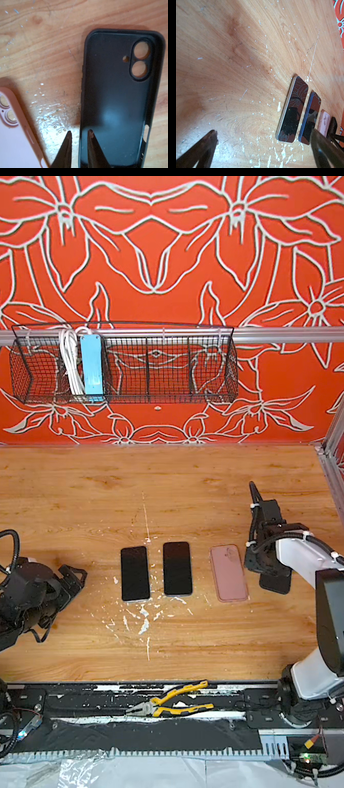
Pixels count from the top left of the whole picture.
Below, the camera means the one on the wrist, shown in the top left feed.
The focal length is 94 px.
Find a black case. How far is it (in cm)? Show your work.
Pixel: (115, 94)
Endpoints: (80, 97), (156, 101)
Span in pixels = √((156 - 80)² + (101 - 97)²) = 76 px
Actual span ≈ 8.2 cm
Distance = focal length · actual span / span in pixels = 94 · 8.2 / 76 = 10.1 cm
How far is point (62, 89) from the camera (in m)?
0.103
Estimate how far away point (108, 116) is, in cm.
10.7
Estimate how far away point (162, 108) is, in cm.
10.8
